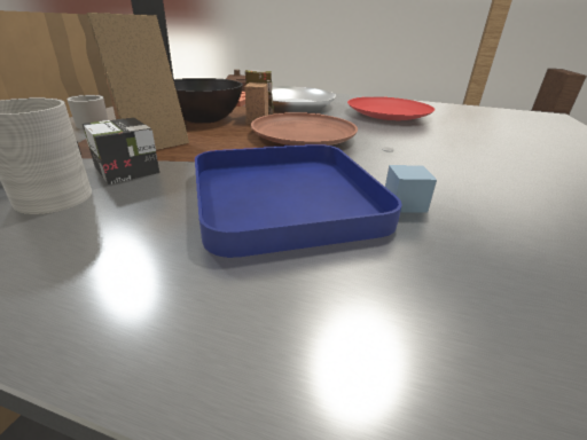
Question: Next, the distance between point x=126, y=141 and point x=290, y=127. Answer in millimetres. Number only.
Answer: 342

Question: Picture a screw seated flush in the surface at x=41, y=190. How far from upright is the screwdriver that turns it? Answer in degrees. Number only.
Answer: 90

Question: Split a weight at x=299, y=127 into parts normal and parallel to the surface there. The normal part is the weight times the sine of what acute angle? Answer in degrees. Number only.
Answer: 89

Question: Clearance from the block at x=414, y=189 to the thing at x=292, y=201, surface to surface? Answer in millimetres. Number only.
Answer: 8

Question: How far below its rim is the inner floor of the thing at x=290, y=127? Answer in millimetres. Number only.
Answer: 16

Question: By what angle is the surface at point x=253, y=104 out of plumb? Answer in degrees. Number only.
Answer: 0

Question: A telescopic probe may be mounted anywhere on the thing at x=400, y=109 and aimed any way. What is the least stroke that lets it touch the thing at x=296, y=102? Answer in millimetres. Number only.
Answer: 34

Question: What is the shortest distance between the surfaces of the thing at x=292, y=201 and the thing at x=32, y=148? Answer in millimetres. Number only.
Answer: 127

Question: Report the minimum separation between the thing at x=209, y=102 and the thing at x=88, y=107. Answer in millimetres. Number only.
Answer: 103

